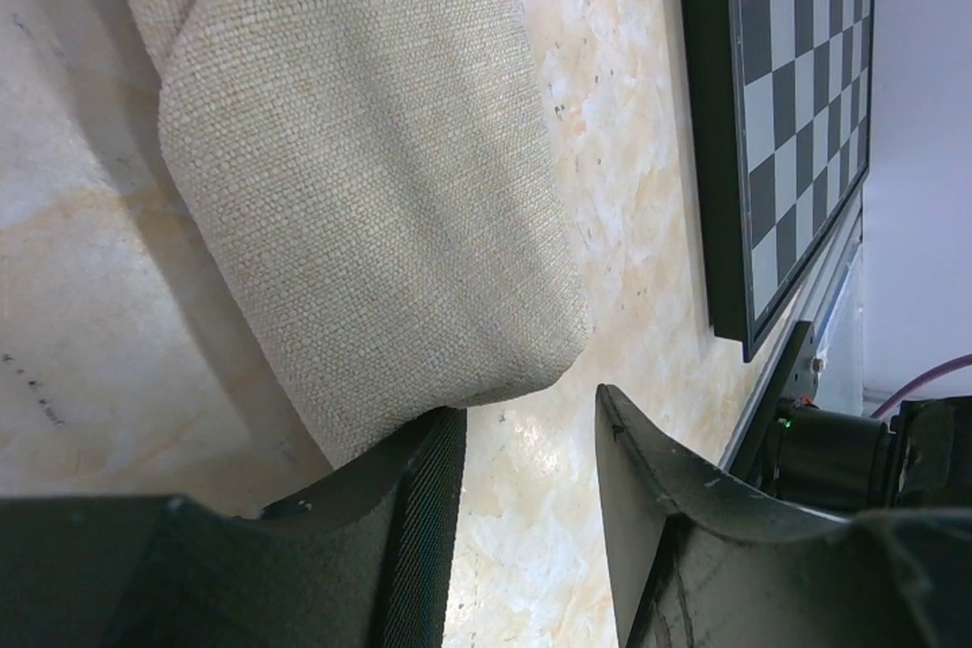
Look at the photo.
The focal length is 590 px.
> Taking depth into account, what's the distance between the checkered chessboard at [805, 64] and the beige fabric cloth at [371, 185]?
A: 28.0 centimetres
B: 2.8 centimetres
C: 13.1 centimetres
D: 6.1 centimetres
A
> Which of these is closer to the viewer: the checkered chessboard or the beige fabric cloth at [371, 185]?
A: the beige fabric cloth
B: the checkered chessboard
A
